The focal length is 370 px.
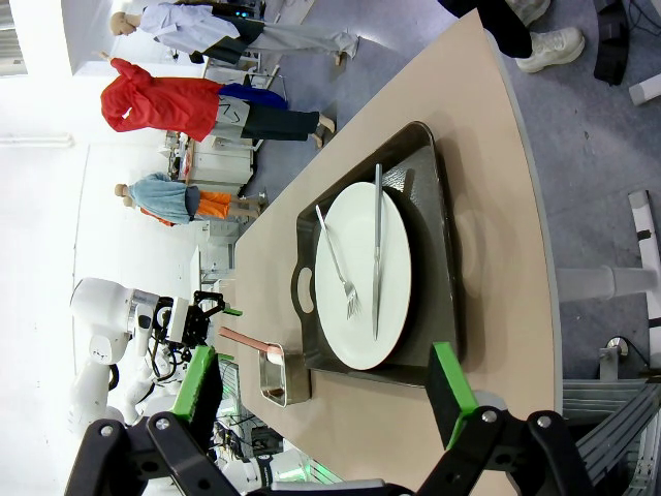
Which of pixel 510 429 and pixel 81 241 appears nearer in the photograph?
pixel 510 429

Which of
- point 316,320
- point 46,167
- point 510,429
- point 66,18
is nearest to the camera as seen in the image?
point 510,429

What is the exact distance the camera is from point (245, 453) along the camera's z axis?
203.1 cm

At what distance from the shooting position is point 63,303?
12.706 ft

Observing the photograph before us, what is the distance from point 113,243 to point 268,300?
4.35 metres

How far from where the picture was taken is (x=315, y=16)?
9.456ft

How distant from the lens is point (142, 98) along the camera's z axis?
189.3cm

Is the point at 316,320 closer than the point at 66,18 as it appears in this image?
Yes

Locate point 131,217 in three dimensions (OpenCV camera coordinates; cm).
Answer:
(-269.4, -50.7, 453.7)

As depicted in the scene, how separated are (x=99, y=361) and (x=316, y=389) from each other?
42.9cm

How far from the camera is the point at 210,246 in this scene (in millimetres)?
4110

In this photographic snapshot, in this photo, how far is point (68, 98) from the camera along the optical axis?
3595 mm

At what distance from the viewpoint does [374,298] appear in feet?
1.58

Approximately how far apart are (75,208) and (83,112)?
1.29 metres

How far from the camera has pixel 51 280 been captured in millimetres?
3832

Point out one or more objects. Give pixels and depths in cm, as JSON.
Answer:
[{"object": "plate", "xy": [363, 274], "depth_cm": 52.2}]

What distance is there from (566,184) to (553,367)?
3.313ft

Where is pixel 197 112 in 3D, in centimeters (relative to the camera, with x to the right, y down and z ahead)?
(-81.7, -87.4, 207.4)
